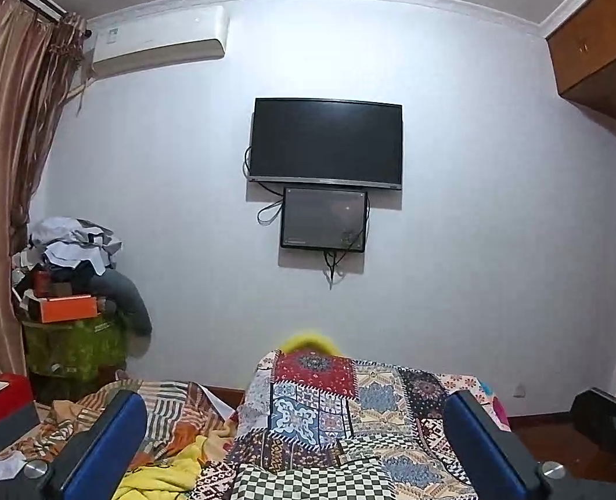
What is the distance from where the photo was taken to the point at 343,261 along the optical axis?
172.6 cm

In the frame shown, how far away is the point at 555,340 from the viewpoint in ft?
5.483

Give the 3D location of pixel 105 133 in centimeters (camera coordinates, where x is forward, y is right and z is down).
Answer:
(178.1, -116.7, -71.9)

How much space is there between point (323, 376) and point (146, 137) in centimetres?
158.3

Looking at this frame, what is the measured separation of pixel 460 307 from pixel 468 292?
9.1 centimetres

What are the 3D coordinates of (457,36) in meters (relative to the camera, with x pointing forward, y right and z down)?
(1.685, 0.867, -1.271)

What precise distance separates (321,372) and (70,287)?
1201 mm

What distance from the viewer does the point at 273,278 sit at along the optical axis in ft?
5.730

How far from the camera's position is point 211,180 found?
1.751 m

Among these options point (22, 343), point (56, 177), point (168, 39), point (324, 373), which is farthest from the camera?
point (56, 177)

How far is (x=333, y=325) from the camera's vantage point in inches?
68.49

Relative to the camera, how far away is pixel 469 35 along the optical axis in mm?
1682

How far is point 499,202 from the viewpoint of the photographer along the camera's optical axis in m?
1.680

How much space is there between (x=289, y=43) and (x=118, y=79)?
104.2cm

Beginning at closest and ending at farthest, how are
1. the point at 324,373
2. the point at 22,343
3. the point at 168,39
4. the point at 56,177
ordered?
the point at 324,373
the point at 22,343
the point at 168,39
the point at 56,177

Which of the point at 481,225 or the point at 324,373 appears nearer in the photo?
the point at 324,373

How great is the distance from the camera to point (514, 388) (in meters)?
1.692

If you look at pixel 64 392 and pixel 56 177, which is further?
pixel 56 177

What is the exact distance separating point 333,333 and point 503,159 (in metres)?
1.303

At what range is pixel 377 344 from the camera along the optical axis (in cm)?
173.0

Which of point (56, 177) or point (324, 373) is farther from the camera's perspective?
point (56, 177)

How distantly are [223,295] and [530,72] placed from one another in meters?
2.230

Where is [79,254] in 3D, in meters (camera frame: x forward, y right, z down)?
(1.444, -1.079, -0.009)
